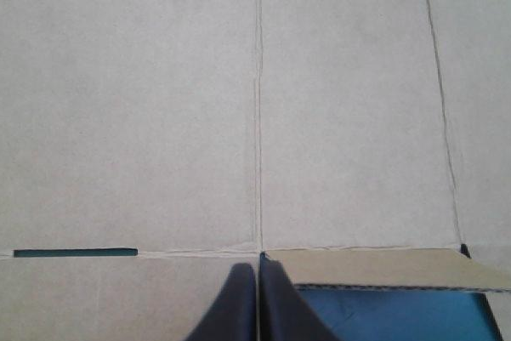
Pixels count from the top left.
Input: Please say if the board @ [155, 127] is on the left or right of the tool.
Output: Should be left.
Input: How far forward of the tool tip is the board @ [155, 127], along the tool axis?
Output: Approximately 13.7 cm.
